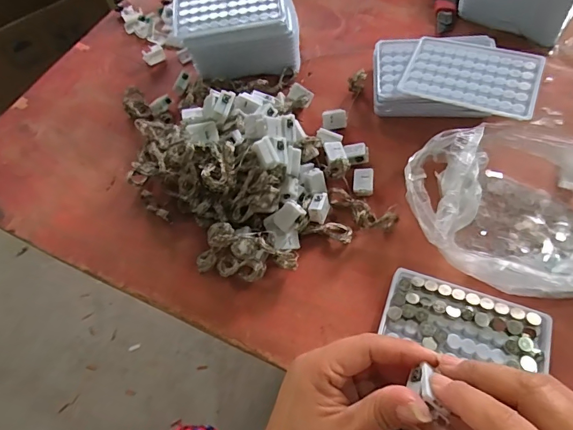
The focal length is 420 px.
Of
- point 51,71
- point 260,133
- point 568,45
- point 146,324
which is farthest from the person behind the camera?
point 146,324

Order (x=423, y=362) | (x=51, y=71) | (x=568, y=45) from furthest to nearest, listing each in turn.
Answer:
1. (x=51, y=71)
2. (x=568, y=45)
3. (x=423, y=362)

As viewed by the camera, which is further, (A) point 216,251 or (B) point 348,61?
(B) point 348,61

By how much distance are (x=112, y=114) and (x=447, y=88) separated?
38.4 centimetres

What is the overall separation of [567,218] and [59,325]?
96.1cm

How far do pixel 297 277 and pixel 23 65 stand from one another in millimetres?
1010

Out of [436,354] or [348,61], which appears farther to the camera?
[348,61]

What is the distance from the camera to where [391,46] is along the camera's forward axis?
46.6 cm

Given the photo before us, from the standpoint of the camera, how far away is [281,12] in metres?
0.470

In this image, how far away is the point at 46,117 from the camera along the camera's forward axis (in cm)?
52.9

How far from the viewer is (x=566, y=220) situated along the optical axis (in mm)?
392

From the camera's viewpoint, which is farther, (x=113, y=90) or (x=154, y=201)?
(x=113, y=90)

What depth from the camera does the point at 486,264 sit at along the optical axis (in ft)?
1.128

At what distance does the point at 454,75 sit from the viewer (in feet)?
1.377

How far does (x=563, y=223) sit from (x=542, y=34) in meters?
0.256

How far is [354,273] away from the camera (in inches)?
15.24

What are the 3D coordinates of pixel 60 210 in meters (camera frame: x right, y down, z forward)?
(-0.238, -0.005, 0.454)

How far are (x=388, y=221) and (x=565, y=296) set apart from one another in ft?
0.532

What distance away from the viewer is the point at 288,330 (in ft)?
1.201

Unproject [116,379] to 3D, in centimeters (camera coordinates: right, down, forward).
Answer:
(-34.1, 32.9, 87.2)

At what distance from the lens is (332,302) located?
1.231 ft

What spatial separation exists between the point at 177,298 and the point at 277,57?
0.973 feet

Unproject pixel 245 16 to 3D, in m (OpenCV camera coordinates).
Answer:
(-0.046, -0.227, 0.473)
